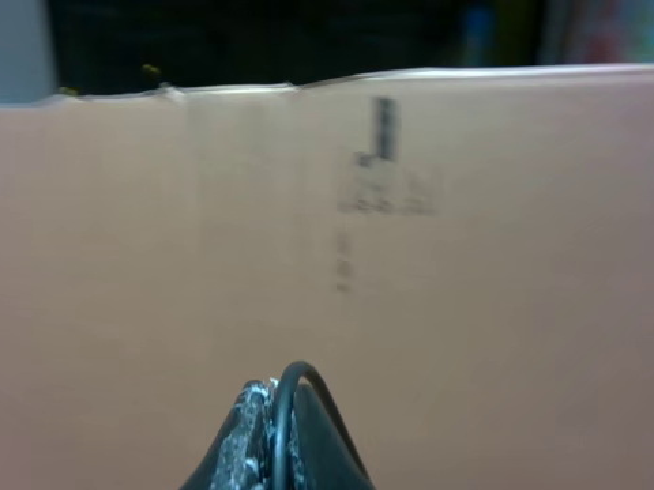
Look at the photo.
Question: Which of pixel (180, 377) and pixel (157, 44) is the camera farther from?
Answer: pixel (157, 44)

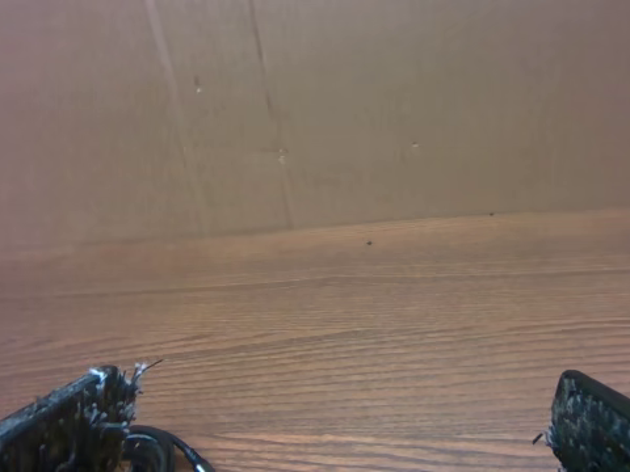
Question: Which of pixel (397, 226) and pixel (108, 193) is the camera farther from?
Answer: pixel (108, 193)

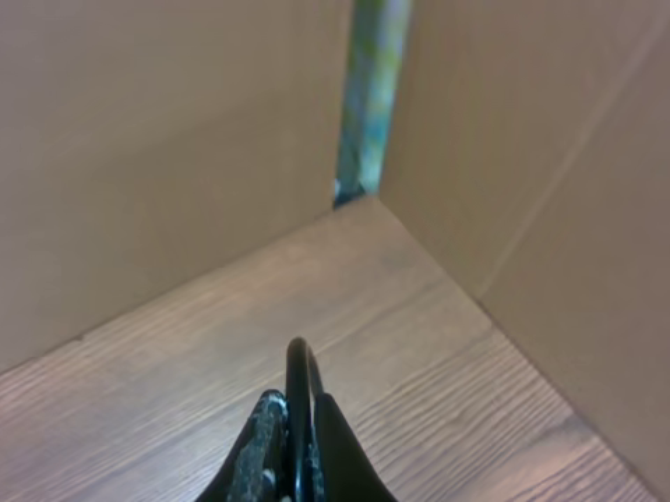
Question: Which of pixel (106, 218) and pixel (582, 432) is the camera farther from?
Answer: pixel (582, 432)

